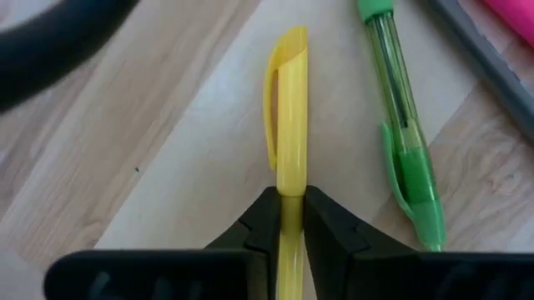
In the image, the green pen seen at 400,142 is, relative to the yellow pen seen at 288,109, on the right.
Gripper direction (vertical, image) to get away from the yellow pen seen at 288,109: down.
